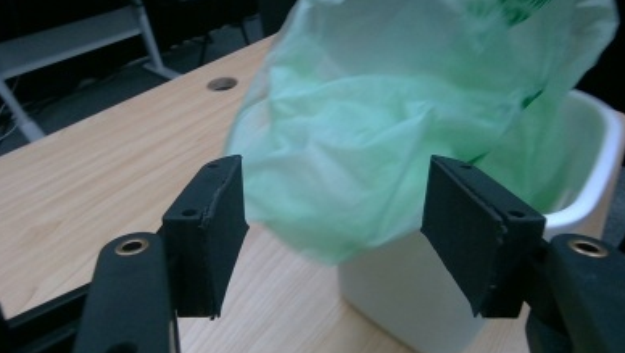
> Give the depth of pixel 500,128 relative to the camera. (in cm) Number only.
15.6
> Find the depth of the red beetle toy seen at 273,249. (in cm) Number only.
not in the image
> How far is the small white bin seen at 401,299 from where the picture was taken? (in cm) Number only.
21.5
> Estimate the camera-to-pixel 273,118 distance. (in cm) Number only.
14.7
